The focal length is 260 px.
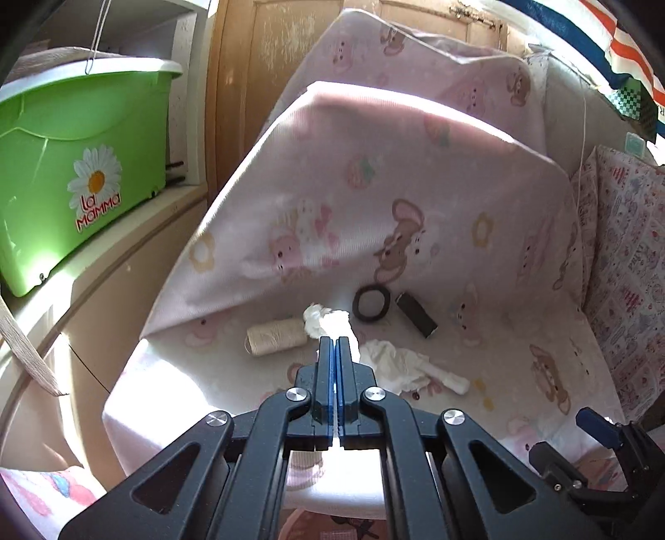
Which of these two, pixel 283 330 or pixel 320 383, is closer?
pixel 320 383

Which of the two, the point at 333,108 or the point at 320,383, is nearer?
the point at 320,383

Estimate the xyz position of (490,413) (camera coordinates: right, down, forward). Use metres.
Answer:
(0.135, 0.116, 0.163)

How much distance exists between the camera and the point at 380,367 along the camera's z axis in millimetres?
181

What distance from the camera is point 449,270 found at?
0.245 meters

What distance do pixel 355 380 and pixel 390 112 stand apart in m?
0.206

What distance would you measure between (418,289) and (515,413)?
16.3 cm

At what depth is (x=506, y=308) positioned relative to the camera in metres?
0.266

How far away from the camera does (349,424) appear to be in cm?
7.1

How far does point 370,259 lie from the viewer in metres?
0.238

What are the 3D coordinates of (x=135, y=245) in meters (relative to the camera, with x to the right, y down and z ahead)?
(-0.315, -0.051, 0.321)

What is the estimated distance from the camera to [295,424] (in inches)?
2.75

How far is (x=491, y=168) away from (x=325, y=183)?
0.510ft

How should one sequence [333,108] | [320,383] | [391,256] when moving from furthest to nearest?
1. [391,256]
2. [333,108]
3. [320,383]

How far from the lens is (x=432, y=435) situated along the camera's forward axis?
0.203 feet

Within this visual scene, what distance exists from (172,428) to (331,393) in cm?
13.8

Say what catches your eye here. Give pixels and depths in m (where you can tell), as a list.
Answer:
- green La Mamma tub (79, 175)
- black cylinder (417, 315): 0.237 m
- crumpled white tissue (328, 322): 0.159 m
- cream thread spool (275, 337)
- black ring (371, 303)

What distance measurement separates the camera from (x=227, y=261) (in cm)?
20.0
